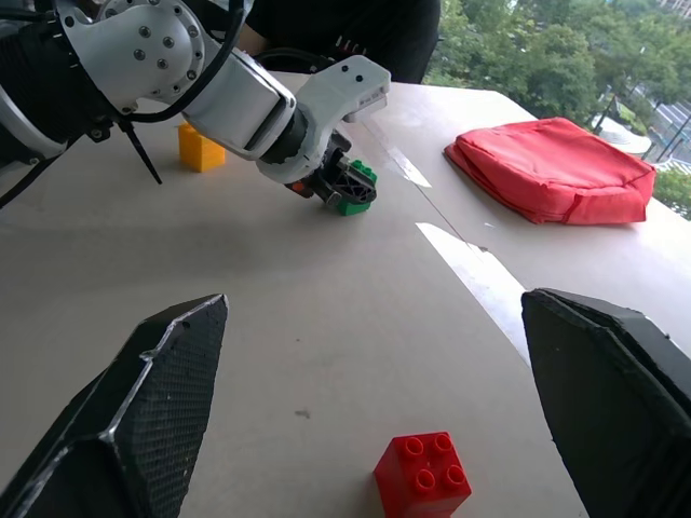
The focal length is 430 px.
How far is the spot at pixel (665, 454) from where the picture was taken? Approx. 5.7 cm.
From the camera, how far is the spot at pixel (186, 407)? Approx. 7.6 cm.
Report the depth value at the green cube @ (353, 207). Approx. 40.9 cm.
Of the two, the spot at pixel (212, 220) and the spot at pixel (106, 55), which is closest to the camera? The spot at pixel (106, 55).
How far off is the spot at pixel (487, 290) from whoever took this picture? Approx. 37.0 cm.
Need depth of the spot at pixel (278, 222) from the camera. Approx. 38.2 cm.
